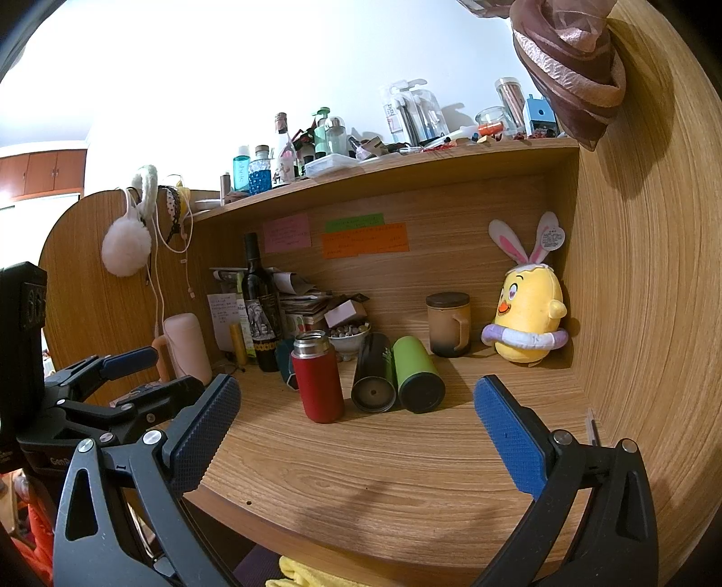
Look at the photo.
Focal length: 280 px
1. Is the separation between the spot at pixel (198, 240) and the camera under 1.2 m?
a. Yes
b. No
a
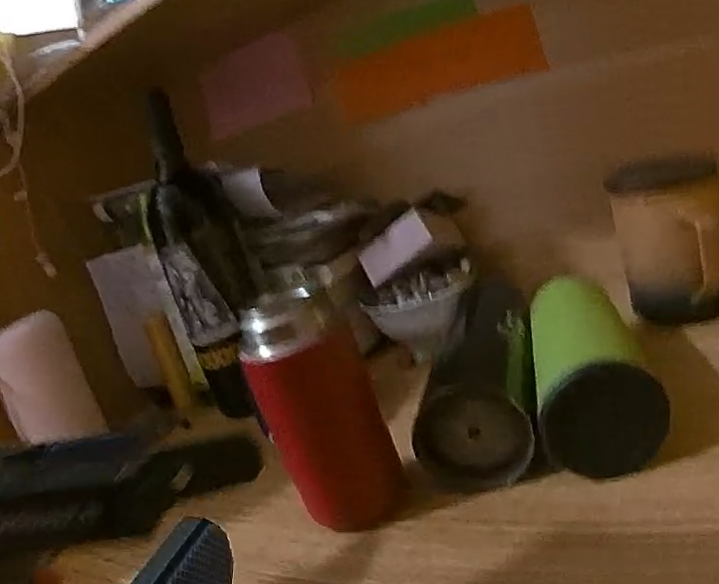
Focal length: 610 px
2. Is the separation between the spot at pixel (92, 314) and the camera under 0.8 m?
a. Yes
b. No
a
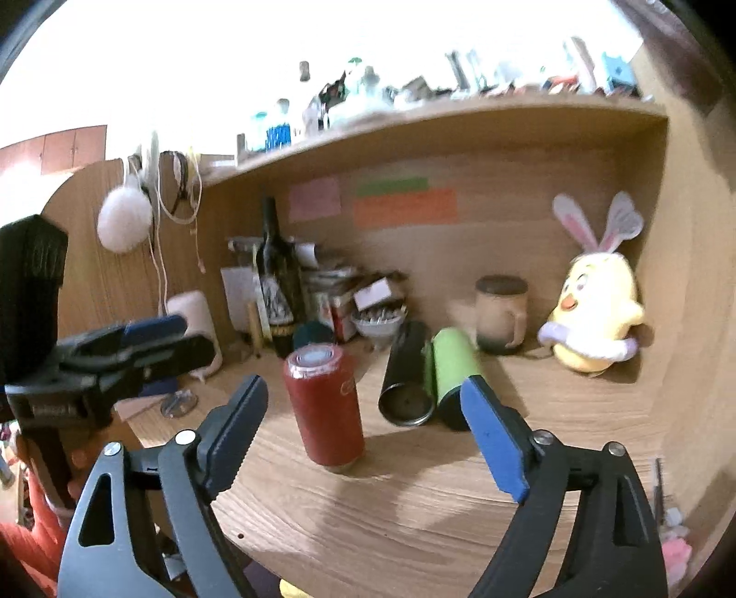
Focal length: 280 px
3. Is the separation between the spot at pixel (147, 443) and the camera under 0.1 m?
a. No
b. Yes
a
